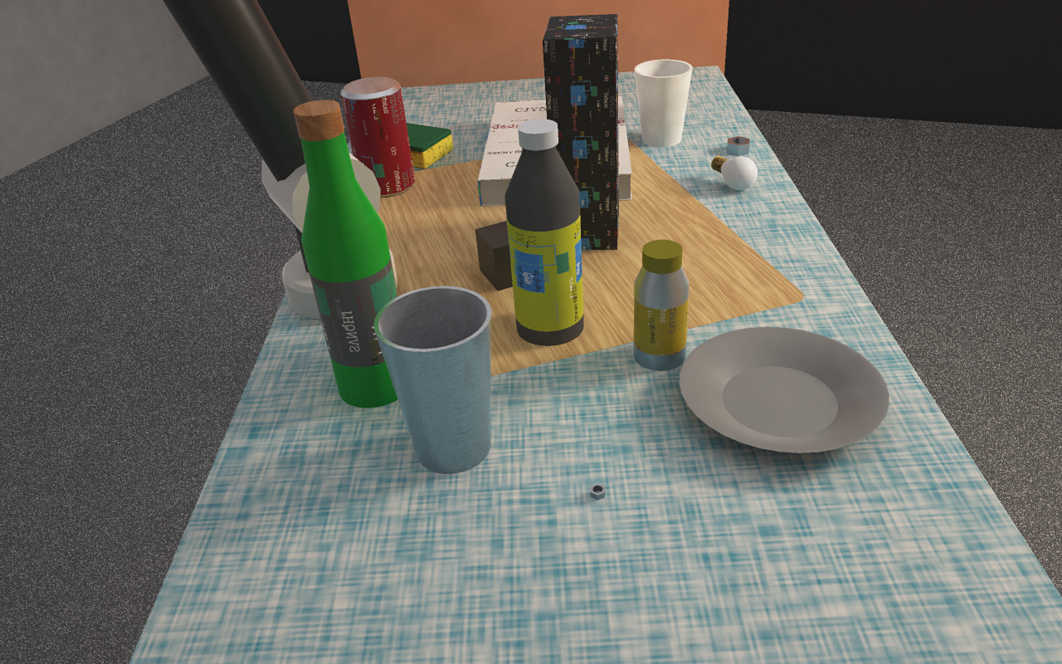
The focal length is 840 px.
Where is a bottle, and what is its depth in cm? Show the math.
Position in the image: (660, 307)
Endpoints: (661, 240), (661, 370)
Size in pixels = 370 - 240 = 130 px
Actual size ≈ 10.5 cm
Depth = focal length × actual size / size in pixels = 840 × 10.5 / 130 = 67.8 cm
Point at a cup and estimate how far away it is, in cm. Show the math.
Position in the image: (441, 375)
Endpoints: (433, 286), (433, 471)
Size in pixels = 471 - 286 = 185 px
Actual size ≈ 12.9 cm
Depth = focal length × actual size / size in pixels = 840 × 12.9 / 185 = 58.6 cm
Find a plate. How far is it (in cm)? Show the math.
Position in the image: (784, 389)
Endpoints: (679, 374), (889, 404)
Size in pixels = √((889 - 679)² + (404 - 374)²) = 212 px
Actual size ≈ 14.8 cm
Depth = focal length × actual size / size in pixels = 840 × 14.8 / 212 = 58.6 cm
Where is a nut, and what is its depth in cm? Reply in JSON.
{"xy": [738, 146], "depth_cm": 100.2}
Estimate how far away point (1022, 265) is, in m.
2.203
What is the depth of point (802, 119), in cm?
312.5
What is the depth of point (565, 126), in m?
0.773
